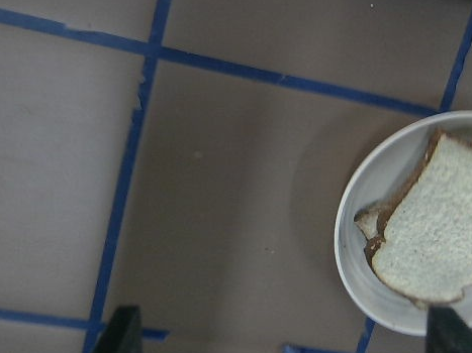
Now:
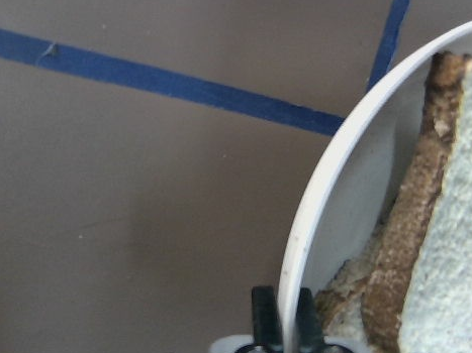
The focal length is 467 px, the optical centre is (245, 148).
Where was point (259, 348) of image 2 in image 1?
on the gripper
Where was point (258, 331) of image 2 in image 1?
on the gripper
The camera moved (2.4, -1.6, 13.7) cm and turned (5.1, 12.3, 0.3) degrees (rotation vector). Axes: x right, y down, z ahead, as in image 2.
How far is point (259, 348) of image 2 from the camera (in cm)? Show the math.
Same point in image 1: it moves with the camera, so can't triangulate
Depth ~ 11.6 cm
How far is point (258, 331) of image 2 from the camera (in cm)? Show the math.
Same point in image 1: it moves with the camera, so can't triangulate
Depth ~ 12.9 cm
